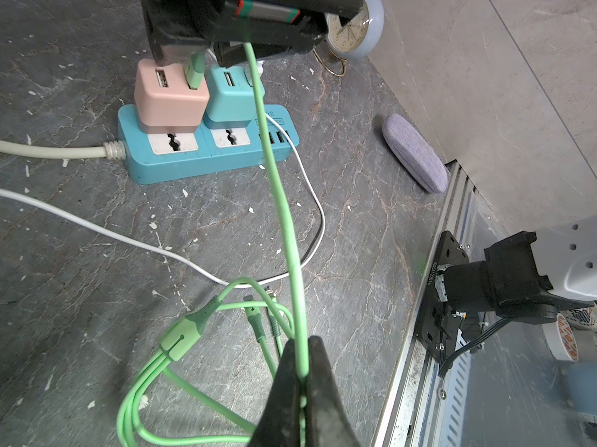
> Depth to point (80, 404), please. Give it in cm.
15.6
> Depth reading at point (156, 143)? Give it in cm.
19.2
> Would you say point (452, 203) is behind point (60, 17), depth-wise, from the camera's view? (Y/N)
Y
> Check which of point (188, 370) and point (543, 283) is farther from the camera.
point (543, 283)
